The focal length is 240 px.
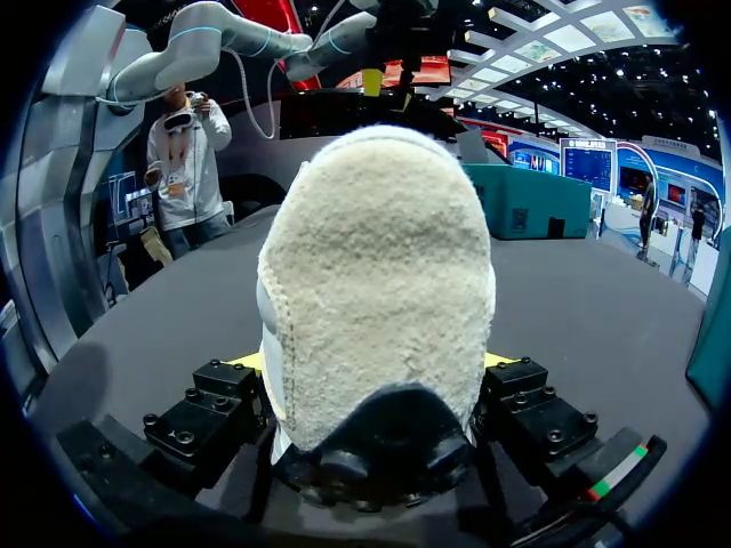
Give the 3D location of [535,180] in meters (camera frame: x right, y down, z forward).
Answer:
(0.314, -0.156, 0.366)

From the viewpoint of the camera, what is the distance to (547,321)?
0.17 m

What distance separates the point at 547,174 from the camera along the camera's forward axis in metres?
0.36

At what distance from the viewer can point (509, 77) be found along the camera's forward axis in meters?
3.87

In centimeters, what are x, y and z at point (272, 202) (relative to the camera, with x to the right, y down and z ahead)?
(-107.3, -65.7, 244.4)

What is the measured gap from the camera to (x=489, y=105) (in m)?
4.81

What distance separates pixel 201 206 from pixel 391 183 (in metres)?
1.36

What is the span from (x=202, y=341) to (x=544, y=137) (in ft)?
25.68

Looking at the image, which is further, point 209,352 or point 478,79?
point 478,79

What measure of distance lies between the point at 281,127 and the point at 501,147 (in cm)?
542.6

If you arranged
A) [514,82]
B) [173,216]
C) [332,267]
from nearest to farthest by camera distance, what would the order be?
1. [332,267]
2. [173,216]
3. [514,82]

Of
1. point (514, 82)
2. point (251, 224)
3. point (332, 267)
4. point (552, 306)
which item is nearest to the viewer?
point (332, 267)

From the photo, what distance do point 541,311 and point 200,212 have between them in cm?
140.1

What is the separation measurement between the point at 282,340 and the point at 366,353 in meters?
0.02

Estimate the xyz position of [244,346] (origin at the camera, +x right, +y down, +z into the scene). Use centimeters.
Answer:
(-9.6, 6.4, 16.0)

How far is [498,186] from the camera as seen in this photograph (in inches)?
15.70

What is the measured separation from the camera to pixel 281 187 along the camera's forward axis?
2.41 meters

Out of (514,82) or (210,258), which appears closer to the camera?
(210,258)

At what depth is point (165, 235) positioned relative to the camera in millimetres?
941

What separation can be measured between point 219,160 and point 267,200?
0.80 m

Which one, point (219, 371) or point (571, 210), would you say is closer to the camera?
point (219, 371)

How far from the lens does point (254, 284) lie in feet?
0.85

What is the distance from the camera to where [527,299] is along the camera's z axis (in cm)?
21.0
